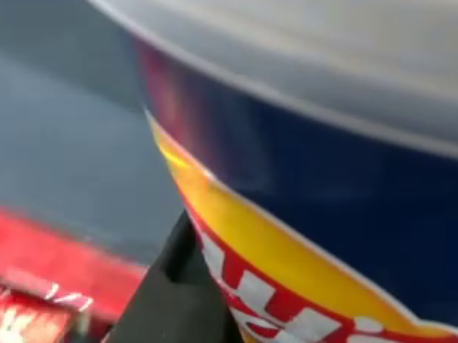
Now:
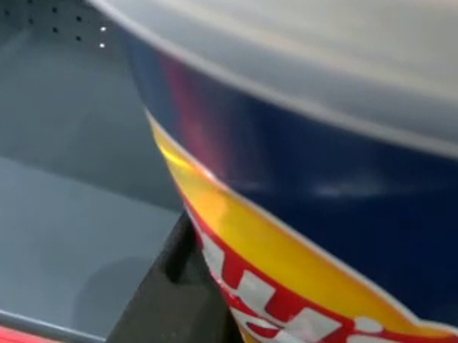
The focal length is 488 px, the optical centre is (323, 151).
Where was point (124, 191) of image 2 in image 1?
[114, 96]
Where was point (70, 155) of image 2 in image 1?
[64, 57]
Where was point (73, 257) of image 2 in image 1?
[55, 146]
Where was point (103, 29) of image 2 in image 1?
out of view
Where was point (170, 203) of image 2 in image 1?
hidden
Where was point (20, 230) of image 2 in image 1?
[3, 114]
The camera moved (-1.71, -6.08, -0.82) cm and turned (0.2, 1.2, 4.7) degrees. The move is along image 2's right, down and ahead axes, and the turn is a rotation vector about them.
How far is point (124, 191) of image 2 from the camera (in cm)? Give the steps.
In image 1: (114, 96)
Lens distortion: small
Without the rotation = (114, 96) rotated by (-0.2, -1.2, -4.7) degrees = (98, 115)
Parallax in y = 115 − 191 = -76 px
Pixels from centre = 115 − 151 = -36 px
Depth = (focal length × move down − pixels from centre × move ahead) ÷ parallax = (488 × (-6.08) − (-36) × (-0.82)) ÷ (-76) = (-2967.04 − 29.52) ÷ (-76) = -2996.56 ÷ (-76) = 39.4 cm
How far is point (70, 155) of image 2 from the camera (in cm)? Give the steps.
In image 1: (64, 57)
Lens distortion: small
Without the rotation = (64, 57) rotated by (-0.2, -1.2, -4.7) degrees = (44, 80)
Parallax in y = 80 − 155 = -75 px
Pixels from centre = 80 − 151 = -71 px
Depth = (focal length × move down − pixels from centre × move ahead) ÷ parallax = (488 × (-6.08) − (-71) × (-0.82)) ÷ (-75) = (-2967.04 − 58.22) ÷ (-75) = -3025.26 ÷ (-75) = 40.3 cm
